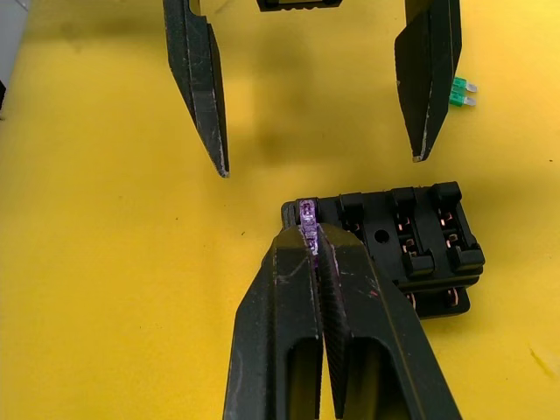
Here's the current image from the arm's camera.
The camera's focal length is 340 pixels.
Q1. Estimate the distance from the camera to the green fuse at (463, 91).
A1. About 6.5 inches

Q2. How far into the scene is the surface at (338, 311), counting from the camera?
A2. About 2.6 inches

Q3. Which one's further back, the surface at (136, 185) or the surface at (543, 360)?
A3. The surface at (136, 185)

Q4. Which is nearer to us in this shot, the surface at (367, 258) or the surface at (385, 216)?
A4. The surface at (367, 258)

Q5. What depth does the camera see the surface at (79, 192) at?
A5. About 5.9 inches

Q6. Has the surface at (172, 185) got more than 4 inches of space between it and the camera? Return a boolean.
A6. True

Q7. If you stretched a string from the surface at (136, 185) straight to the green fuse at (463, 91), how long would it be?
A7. About 6.3 inches

